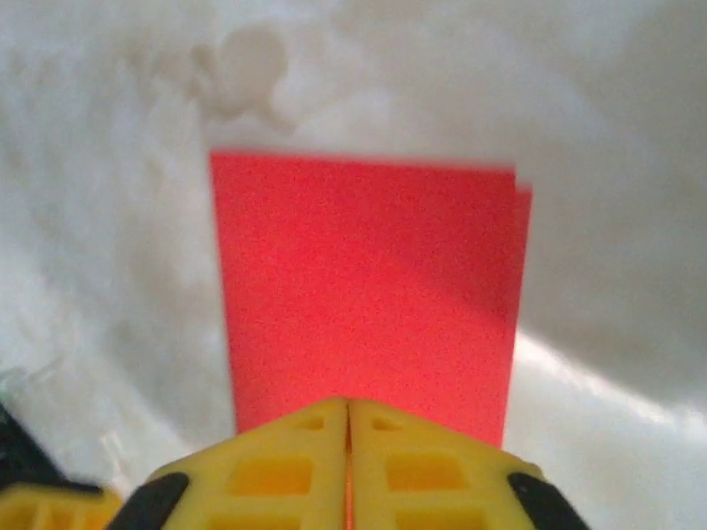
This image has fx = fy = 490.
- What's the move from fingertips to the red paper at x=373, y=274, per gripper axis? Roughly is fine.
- right by 0.01 m, up by 0.01 m, forward by 0.04 m
